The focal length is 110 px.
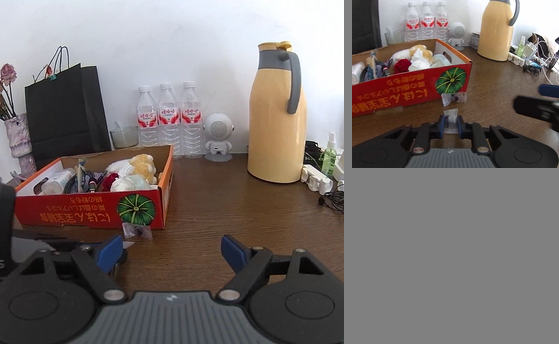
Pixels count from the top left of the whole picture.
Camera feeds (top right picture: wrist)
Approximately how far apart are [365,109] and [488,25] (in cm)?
46.1

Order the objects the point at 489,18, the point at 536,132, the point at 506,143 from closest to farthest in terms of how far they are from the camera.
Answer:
1. the point at 506,143
2. the point at 536,132
3. the point at 489,18

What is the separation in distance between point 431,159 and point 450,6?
1.845 feet

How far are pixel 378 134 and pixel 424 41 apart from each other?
31.2 centimetres

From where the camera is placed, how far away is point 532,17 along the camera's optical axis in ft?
2.16

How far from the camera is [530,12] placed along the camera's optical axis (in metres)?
0.62

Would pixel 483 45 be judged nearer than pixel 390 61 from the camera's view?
No

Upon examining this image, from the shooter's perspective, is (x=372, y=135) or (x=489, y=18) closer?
(x=372, y=135)

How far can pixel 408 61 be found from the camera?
278 millimetres

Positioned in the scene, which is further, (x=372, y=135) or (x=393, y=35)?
(x=393, y=35)

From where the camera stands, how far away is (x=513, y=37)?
2.242ft

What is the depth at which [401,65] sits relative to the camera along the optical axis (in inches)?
10.18

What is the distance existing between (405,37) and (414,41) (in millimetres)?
107

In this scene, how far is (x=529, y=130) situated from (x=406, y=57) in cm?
34.9

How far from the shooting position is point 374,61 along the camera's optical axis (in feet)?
0.71

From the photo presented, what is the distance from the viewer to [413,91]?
0.17 m

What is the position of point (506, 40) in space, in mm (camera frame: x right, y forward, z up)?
(206, 386, 178)

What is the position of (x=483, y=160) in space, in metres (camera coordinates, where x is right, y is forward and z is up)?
(0.016, 0.047, -0.041)

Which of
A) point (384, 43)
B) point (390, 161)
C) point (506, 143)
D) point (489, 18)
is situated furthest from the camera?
point (384, 43)

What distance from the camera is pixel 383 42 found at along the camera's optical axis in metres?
0.39

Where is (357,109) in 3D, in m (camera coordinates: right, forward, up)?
(-0.175, 0.136, -0.044)

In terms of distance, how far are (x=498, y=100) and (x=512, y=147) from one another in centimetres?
17.8

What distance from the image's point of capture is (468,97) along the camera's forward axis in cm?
22.5
